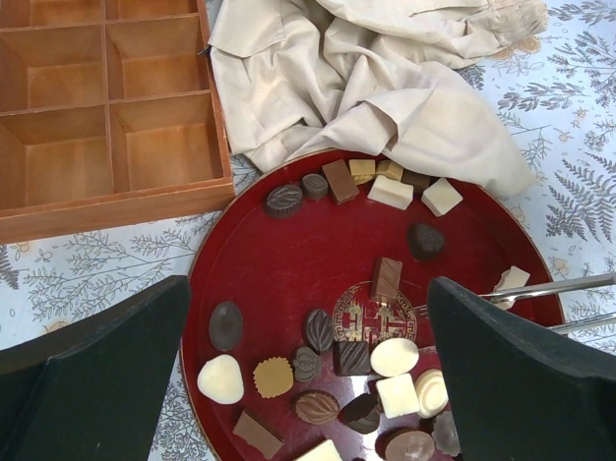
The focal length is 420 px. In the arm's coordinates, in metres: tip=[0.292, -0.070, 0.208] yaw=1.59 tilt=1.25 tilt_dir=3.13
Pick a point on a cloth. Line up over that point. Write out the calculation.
Cloth: pixel (335, 60)
Going straight down, the gripper lands at: (288, 345)
Error right in the picture ~ 0.037 m
Error up in the picture ~ 0.254 m
Picture right, in the arm's axes = (cos(yaw), sin(yaw)) = (cos(1.59), sin(1.59)) = (-0.019, 1.000)
Picture up, in the arm's axes = (-sin(yaw), cos(yaw)) = (-1.000, -0.019)
Move = error right * picture right + error up * picture up = 0.037 * (-0.019, 1.000) + 0.254 * (-1.000, -0.019) = (-0.255, 0.032) m
Target = tip + move = (0.292, -0.070) + (-0.255, 0.032) = (0.037, -0.038) m
Distance to move = sqrt((-0.255)**2 + 0.032**2) = 0.257 m
Lined up before the move (within 0.02 m)? 0.257 >= 0.02, so no
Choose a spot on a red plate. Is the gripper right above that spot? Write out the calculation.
Red plate: pixel (287, 266)
Going straight down, the gripper lands at: (288, 345)
Error right in the picture ~ -0.002 m
Error up in the picture ~ 0.063 m
Picture right, in the arm's axes = (cos(yaw), sin(yaw)) = (cos(1.59), sin(1.59)) = (-0.019, 1.000)
Picture up, in the arm's axes = (-sin(yaw), cos(yaw)) = (-1.000, -0.019)
Move = error right * picture right + error up * picture up = -0.002 * (-0.019, 1.000) + 0.063 * (-1.000, -0.019) = (-0.063, -0.003) m
Target = tip + move = (0.292, -0.070) + (-0.063, -0.003) = (0.229, -0.073) m
Distance to move = sqrt((-0.063)**2 + (-0.003)**2) = 0.063 m
Lined up (within 0.02 m)? 0.063 >= 0.02, so no
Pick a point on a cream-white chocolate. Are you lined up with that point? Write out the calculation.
Cream-white chocolate: pixel (442, 198)
Going straight down, the gripper lands at: (288, 345)
Error right in the picture ~ 0.131 m
Error up in the picture ~ 0.124 m
Picture right, in the arm's axes = (cos(yaw), sin(yaw)) = (cos(1.59), sin(1.59)) = (-0.019, 1.000)
Picture up, in the arm's axes = (-sin(yaw), cos(yaw)) = (-1.000, -0.019)
Move = error right * picture right + error up * picture up = 0.131 * (-0.019, 1.000) + 0.124 * (-1.000, -0.019) = (-0.126, 0.129) m
Target = tip + move = (0.292, -0.070) + (-0.126, 0.129) = (0.166, 0.059) m
Distance to move = sqrt((-0.126)**2 + 0.129**2) = 0.180 m
Lined up (within 0.02 m)? 0.180 >= 0.02, so no
